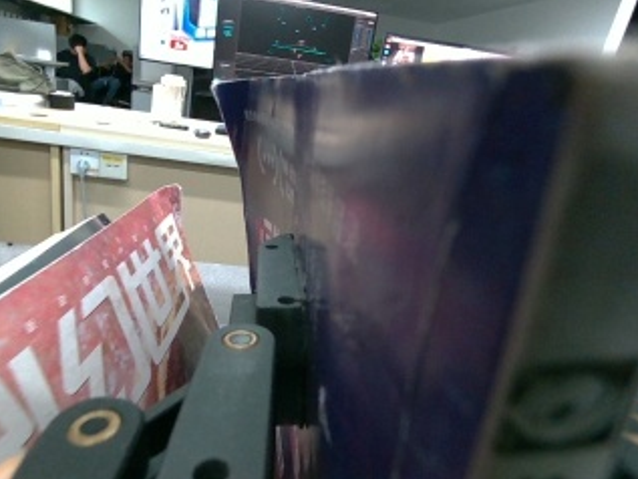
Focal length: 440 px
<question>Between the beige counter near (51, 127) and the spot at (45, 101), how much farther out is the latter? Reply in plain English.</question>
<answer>The spot at (45, 101) is farther by 0.21 metres.</answer>
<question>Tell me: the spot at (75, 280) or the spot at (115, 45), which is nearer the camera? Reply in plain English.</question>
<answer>It's the spot at (75, 280).</answer>
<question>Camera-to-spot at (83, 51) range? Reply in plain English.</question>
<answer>It's 4.13 metres away.</answer>
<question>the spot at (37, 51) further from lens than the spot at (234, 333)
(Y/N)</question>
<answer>Y</answer>
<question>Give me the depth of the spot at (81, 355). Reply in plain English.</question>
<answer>Roughly 0.11 metres from the viewpoint.</answer>
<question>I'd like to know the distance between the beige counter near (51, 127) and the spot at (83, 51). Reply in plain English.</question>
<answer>It's about 3.64 metres.</answer>
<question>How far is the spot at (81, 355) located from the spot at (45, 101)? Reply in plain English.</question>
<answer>1.69 metres or so.</answer>
